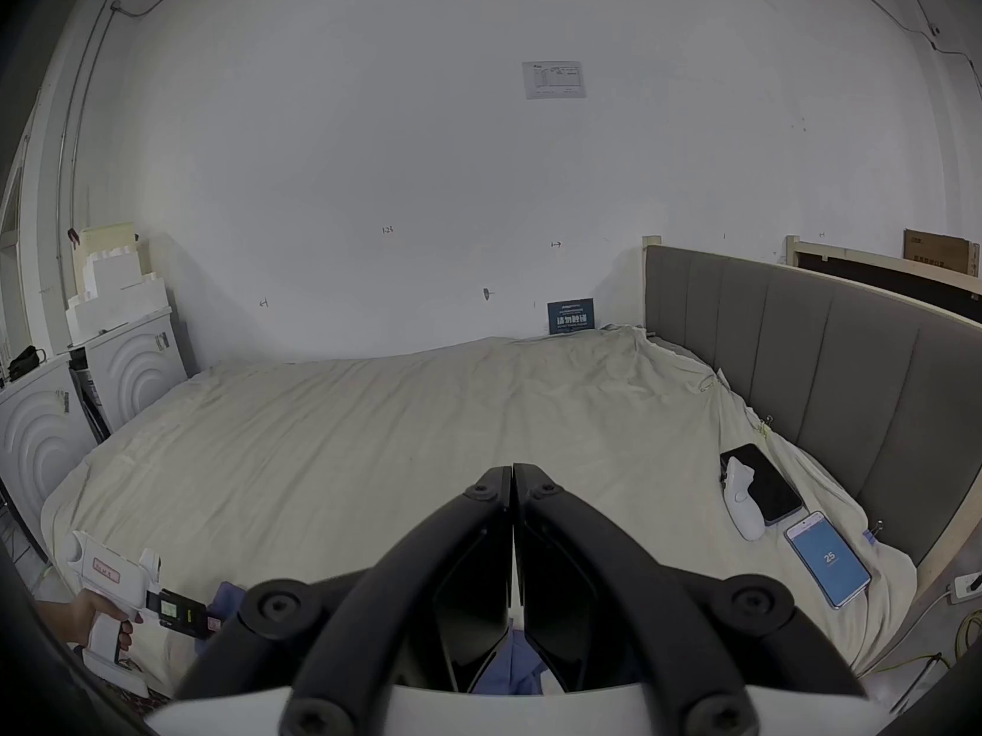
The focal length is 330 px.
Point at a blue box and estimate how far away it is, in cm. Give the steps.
Pixel: (567, 314)
Edge pixels: (549, 318), (594, 313)
Span in the image = √((594 − 549)² + (318 − 313)²) = 45 px
Physical span ≈ 17.8 cm
Distance from the camera = focal length × physical span ÷ span in the image = 330 × 17.8 ÷ 45 = 130.5 cm
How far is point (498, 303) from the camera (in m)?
1.25
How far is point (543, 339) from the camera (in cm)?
118.6
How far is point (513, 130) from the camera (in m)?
1.08
